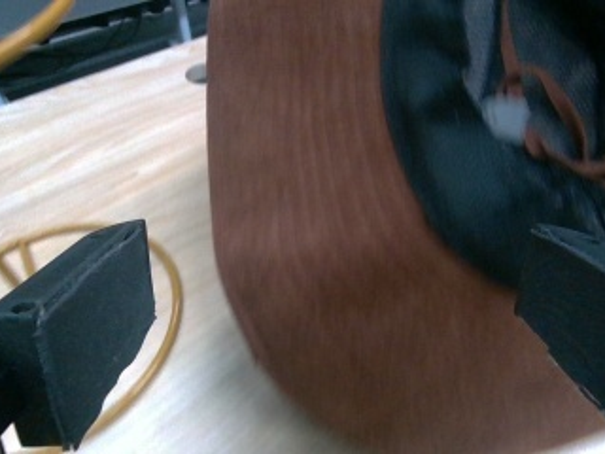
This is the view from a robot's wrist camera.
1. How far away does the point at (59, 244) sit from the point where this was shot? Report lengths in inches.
11.4 inches
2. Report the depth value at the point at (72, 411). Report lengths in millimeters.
66 millimeters
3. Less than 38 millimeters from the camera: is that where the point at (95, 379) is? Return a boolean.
false
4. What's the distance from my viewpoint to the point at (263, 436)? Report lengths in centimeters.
20.3 centimeters
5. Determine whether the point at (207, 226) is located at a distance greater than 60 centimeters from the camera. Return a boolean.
false
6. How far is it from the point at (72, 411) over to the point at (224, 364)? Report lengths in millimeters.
169 millimeters
